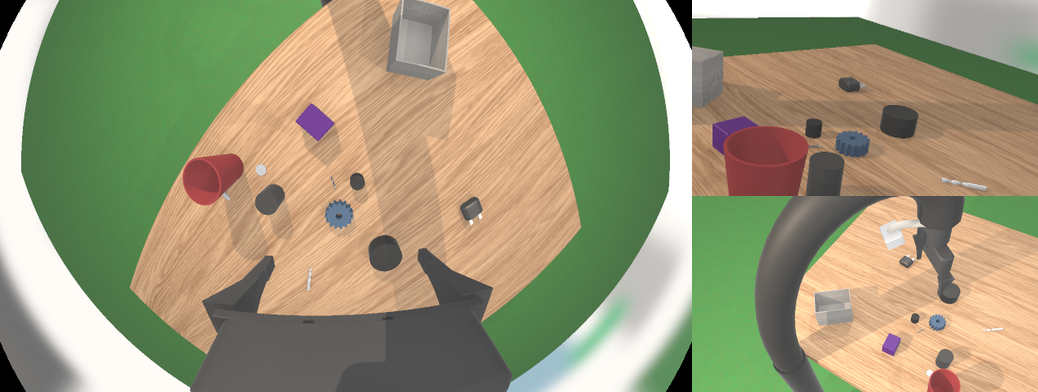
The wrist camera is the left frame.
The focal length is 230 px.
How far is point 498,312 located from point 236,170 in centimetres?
229.0

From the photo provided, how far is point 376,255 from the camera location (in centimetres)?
40.6

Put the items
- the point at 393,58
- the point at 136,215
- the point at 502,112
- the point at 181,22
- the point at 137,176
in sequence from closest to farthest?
the point at 393,58
the point at 502,112
the point at 181,22
the point at 137,176
the point at 136,215

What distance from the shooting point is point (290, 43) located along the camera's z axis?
322 millimetres

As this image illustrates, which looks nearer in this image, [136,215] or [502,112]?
[502,112]

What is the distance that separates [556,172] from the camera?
386 mm

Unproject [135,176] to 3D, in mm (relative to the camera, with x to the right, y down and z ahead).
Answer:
(-1569, -149, 1232)

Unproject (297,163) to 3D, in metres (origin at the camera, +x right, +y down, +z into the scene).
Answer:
(-0.082, -0.055, 0.388)

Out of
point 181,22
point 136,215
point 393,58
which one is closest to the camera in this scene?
point 393,58

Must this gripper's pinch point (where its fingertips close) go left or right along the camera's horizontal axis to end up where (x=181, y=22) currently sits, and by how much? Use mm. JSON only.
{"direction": "left", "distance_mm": 1033}

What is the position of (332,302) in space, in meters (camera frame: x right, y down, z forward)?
(-0.030, 0.241, 0.487)

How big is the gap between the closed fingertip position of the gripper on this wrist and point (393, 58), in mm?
278

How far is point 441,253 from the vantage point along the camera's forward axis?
0.445 meters

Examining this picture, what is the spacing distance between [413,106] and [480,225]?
0.903ft

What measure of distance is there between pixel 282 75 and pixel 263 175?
0.570 feet

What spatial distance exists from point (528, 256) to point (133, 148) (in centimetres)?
218.6

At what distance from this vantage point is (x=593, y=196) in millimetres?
1264

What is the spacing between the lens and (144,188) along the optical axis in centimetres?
126.5

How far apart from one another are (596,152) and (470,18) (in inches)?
82.93

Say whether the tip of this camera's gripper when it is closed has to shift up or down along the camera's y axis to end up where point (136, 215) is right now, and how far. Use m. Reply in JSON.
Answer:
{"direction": "down", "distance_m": 0.116}

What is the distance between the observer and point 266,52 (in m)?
1.024

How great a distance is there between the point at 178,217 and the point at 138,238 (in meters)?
1.731

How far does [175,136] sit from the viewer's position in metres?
1.156

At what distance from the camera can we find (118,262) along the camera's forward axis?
59.64 inches

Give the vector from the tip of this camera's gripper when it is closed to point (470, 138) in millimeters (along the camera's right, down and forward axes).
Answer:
(224, -147, 209)

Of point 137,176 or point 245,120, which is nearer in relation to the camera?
point 245,120

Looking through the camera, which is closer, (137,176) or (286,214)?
(286,214)
